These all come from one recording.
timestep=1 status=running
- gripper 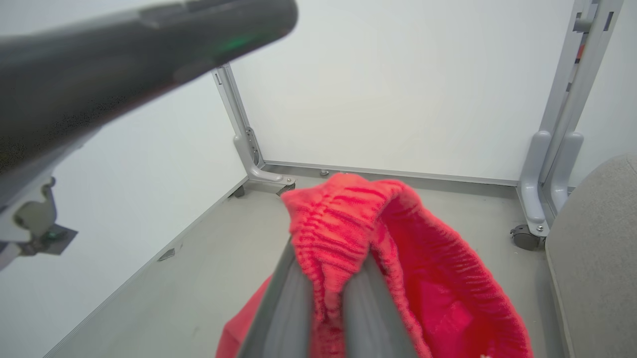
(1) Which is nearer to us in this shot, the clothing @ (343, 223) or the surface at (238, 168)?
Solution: clothing @ (343, 223)
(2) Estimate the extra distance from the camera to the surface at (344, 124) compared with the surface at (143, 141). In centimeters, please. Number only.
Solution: 19.8
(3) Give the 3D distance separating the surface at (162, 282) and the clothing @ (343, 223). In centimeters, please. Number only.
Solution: 85.7
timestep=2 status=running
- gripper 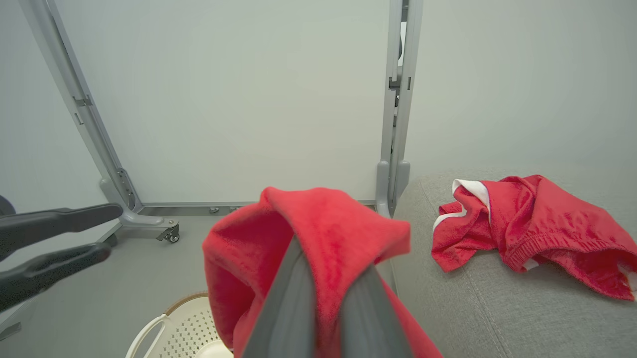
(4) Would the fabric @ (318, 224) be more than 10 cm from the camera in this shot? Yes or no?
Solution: No
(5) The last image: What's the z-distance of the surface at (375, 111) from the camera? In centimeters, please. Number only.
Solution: 74.5
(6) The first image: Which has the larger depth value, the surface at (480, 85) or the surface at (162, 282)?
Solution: surface at (162, 282)
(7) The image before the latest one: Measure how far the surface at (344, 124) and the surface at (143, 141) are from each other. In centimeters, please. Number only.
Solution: 58.7
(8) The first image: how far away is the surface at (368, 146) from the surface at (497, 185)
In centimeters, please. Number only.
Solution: 43.7
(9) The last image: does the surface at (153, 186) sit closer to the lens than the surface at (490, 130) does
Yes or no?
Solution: No
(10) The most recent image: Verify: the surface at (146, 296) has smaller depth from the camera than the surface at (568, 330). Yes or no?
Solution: No
